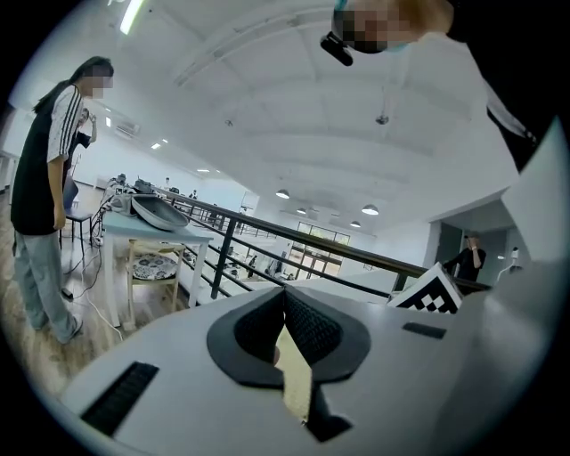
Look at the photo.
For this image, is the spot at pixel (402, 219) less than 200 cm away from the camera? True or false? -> false
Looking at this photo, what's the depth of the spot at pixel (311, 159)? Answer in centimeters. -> approximately 445.4 cm
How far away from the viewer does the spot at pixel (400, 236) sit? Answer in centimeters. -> approximately 383.7 cm
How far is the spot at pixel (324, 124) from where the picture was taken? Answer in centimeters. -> approximately 275.1 cm
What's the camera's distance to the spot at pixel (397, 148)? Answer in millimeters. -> approximately 2485 mm
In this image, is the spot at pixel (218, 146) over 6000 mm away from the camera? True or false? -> false
